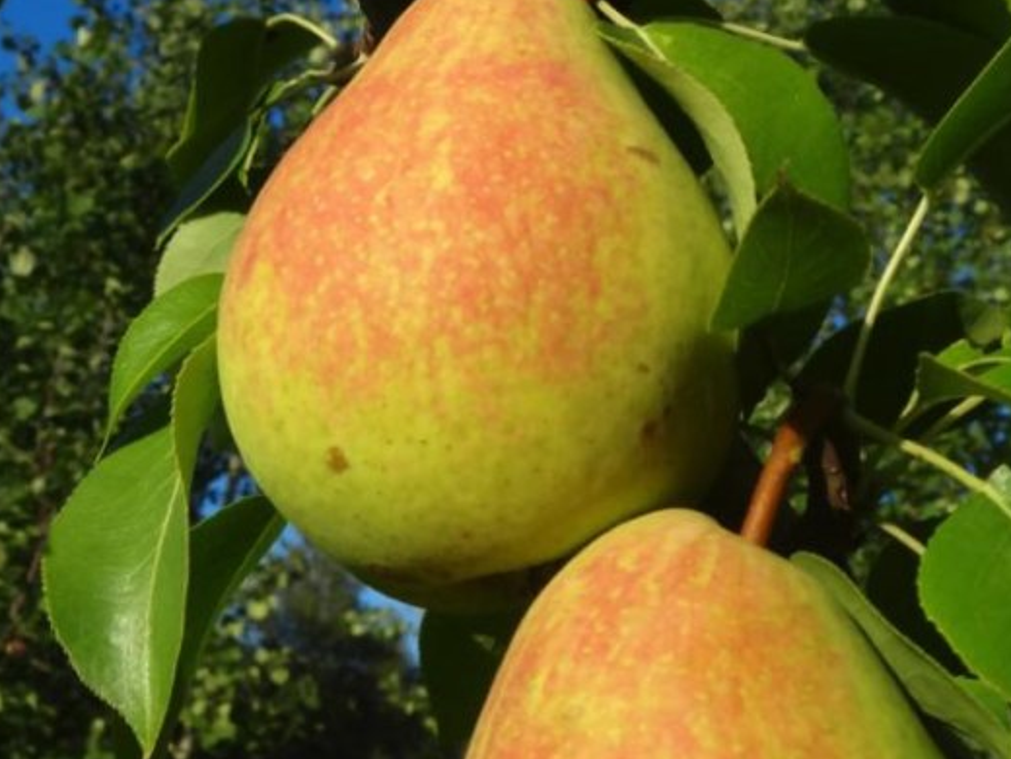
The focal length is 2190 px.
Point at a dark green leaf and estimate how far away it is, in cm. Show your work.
Location: (131, 561)
Edges: (104, 699), (203, 345)
Apparent size = √((203 - 104)² + (699 - 345)²) = 368 px
Actual size ≈ 5.2 cm
Depth = focal length × actual size / apparent size = 2190 × 5.2 / 368 = 30.9 cm
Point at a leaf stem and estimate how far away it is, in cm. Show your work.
Location: (885, 290)
Edges: (844, 392), (926, 193)
Apparent size = √((926 - 844)² + (392 - 193)²) = 215 px
Actual size ≈ 2.9 cm
Depth = focal length × actual size / apparent size = 2190 × 2.9 / 215 = 29.5 cm
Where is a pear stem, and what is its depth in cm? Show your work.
Location: (790, 460)
Edges: (768, 543), (833, 390)
Apparent size = √((833 - 768)² + (543 - 390)²) = 166 px
Actual size ≈ 2.1 cm
Depth = focal length × actual size / apparent size = 2190 × 2.1 / 166 = 27.7 cm
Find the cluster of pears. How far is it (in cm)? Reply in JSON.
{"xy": [549, 444], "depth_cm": 26.1}
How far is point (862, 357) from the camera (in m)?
0.293
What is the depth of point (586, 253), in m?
0.263
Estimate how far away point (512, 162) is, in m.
0.270
